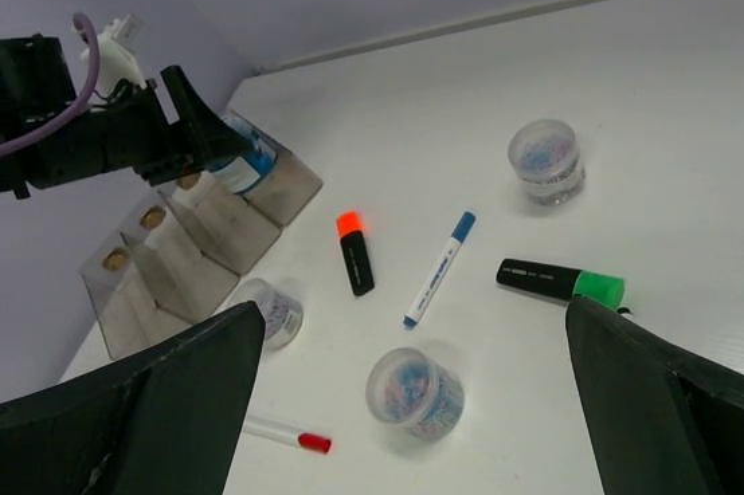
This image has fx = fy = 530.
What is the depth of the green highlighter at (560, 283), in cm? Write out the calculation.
Real span ≈ 10.4 cm
Opposite edges: (498, 272), (622, 294)
Span in pixels = √((622 − 498)² + (294 − 272)²) = 126 px
Distance from the camera = focal length × real span ÷ span in pixels = 530 × 10.4 ÷ 126 = 43.7 cm
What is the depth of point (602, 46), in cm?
54.6
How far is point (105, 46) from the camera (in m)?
0.487
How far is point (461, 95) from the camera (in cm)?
61.9
